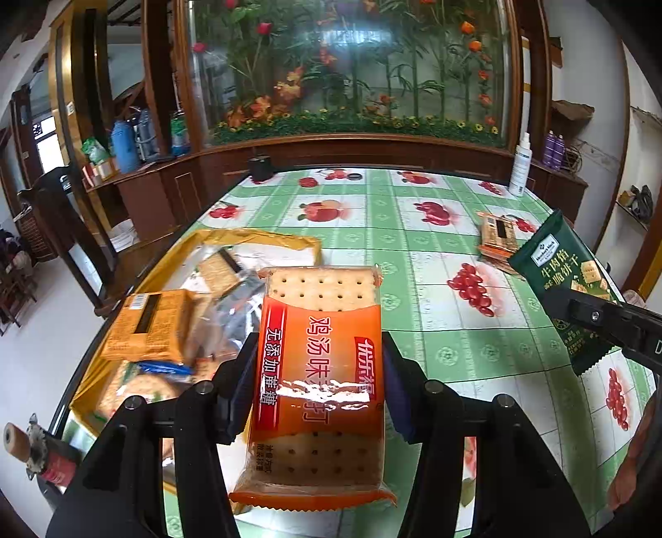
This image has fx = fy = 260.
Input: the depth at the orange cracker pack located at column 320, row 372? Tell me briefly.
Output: Its depth is about 9.7 cm.
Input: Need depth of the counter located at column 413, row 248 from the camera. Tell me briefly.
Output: About 34.0 cm.
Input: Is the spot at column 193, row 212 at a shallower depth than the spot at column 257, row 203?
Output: no
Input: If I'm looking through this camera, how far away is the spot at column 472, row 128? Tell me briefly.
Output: It's 102.9 cm away.
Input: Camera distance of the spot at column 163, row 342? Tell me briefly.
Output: About 16.9 cm.
